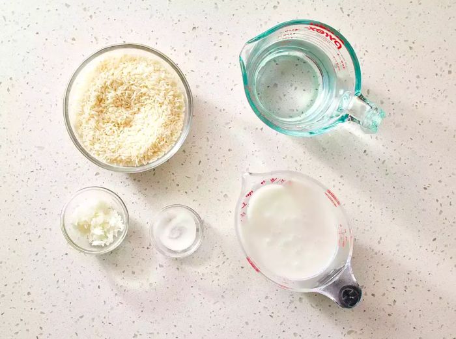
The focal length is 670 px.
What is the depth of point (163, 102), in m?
0.768
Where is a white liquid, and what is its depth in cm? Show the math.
Pixel: (290, 230)
Opposite edges: (258, 189), (322, 270)
Apparent size = √((322 − 258)² + (270 − 189)²) = 103 px
Real size ≈ 12.0 cm
Depth = focal length × real size ÷ apparent size = 670 × 12.0 ÷ 103 = 78.1 cm
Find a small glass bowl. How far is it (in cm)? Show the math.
Pixel: (80, 86)
Opposite edges: (66, 90), (192, 114)
Apparent size = √((192 − 66)² + (114 − 90)²) = 128 px
Real size ≈ 14.8 cm
Depth = focal length × real size ÷ apparent size = 670 × 14.8 ÷ 128 = 77.5 cm
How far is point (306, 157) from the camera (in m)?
0.806
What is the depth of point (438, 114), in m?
0.813
